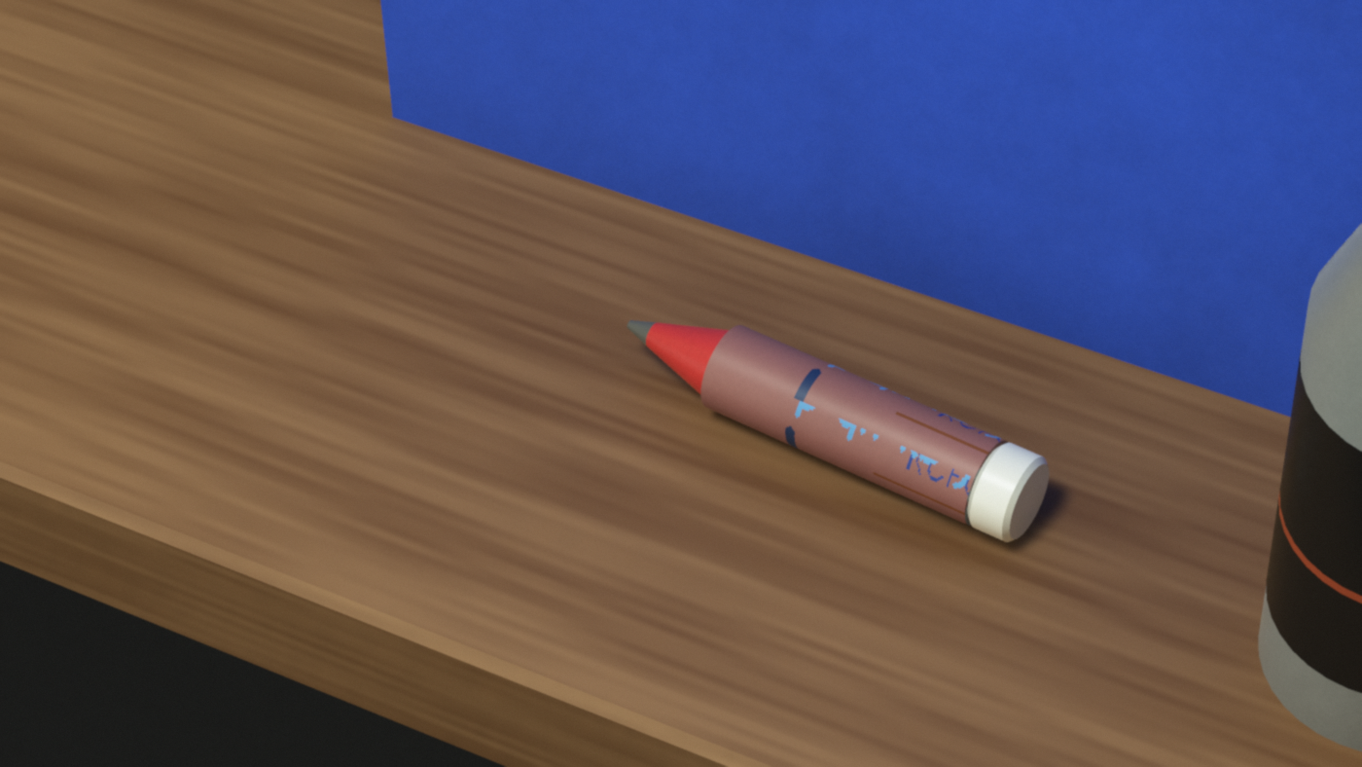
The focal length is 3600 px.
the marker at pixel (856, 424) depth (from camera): 25.5 inches
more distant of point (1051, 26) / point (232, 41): point (232, 41)
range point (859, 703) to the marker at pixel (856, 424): 2.1 inches
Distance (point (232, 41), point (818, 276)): 5.5 inches
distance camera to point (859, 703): 24.5 inches
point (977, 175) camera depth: 26.1 inches
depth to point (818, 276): 27.4 inches
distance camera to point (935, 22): 25.3 inches
